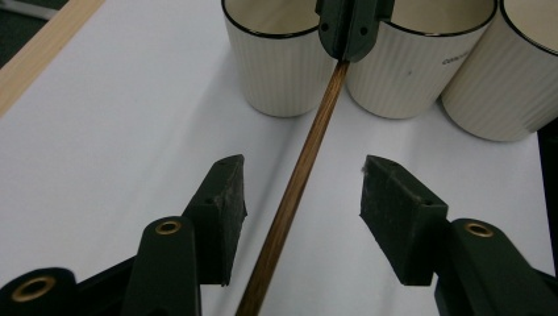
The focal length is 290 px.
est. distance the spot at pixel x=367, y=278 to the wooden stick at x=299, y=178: 14 cm.
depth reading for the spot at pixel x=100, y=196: 25 cm.
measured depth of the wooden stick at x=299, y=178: 10 cm.
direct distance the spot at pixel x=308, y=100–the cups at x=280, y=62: 6 cm.
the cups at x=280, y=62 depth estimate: 21 cm.
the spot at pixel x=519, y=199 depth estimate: 22 cm.
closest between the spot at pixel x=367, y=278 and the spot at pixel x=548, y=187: The spot at pixel x=367, y=278.
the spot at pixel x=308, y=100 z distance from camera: 25 cm.
